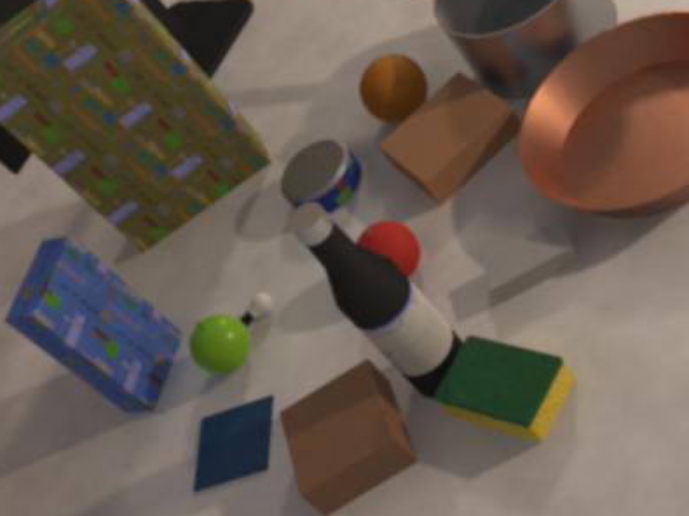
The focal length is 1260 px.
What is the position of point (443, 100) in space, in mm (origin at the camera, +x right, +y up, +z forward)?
(103, 163, 1296)

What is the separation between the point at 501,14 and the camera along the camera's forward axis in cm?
138.3

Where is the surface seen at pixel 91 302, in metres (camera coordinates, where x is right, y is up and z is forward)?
(-0.242, -0.043, 1.251)

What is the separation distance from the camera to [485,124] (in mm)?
1239

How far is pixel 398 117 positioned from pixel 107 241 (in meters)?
0.407

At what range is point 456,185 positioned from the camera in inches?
49.38

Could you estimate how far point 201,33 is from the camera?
1685 millimetres

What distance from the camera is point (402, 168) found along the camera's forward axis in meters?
1.285

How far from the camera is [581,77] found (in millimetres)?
1225

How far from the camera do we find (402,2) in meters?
1.507

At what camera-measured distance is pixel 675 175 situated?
1111 millimetres
